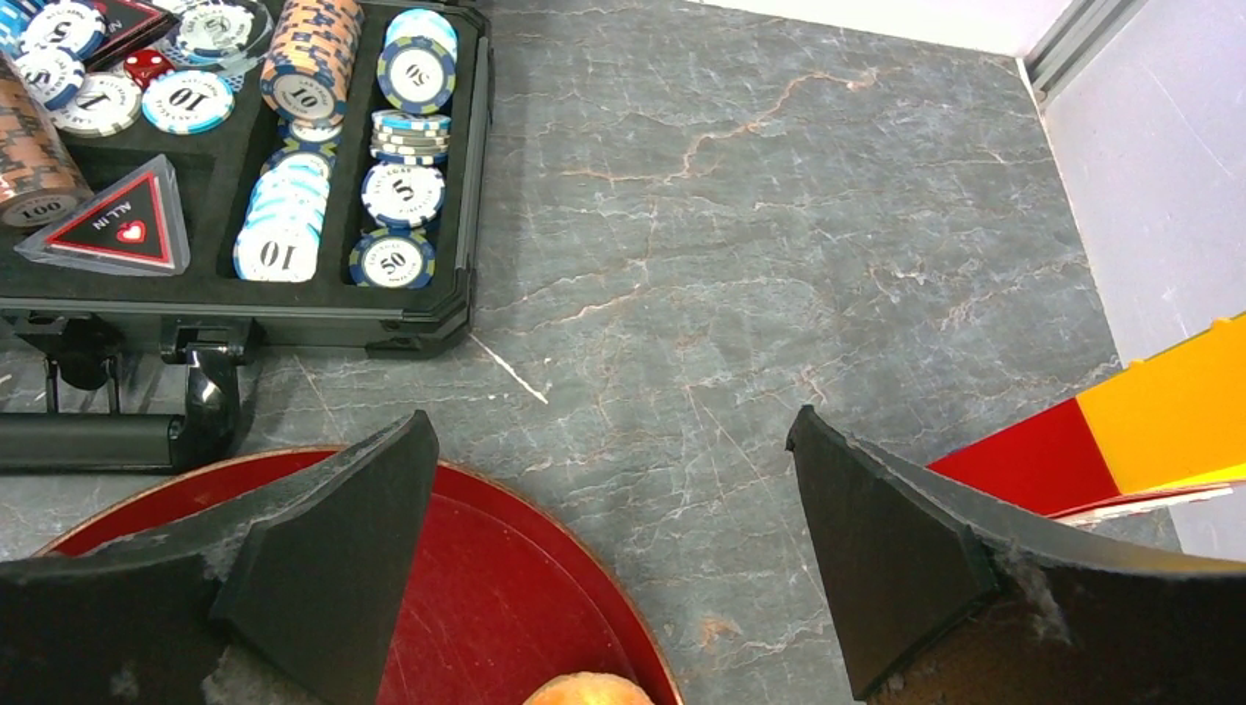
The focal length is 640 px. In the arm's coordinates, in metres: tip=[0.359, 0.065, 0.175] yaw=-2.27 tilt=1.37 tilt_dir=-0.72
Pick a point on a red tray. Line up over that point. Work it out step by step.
Red tray: at (516, 616)
Going straight down, the gripper lands at: (574, 541)
Error right in the image ≈ -0.022 m
Error up in the image ≈ -0.028 m
Image right, in the arm's axes = (cos(yaw), sin(yaw)) = (cos(-2.27), sin(-2.27)) = (-0.644, -0.765)
Image up, in the arm's axes = (-sin(yaw), cos(yaw)) = (0.765, -0.644)
Move = error right * image right + error up * image up = -0.022 * (-0.644, -0.765) + (-0.028) * (0.765, -0.644) = (-0.007, 0.035) m
Target = tip + move = (0.359, 0.065) + (-0.007, 0.035) = (0.352, 0.100) m
Length of the move = sqrt((-0.007)^2 + 0.035^2) = 0.036 m
Lined up before moving (within 0.02 m)? 0.036 >= 0.02, so no
